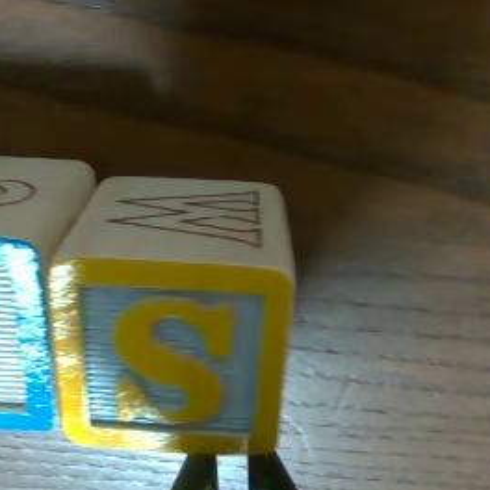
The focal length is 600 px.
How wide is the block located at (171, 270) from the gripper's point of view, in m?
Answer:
That'd be about 0.029 metres.
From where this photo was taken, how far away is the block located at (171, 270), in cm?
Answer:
Its depth is about 7.2 centimetres.
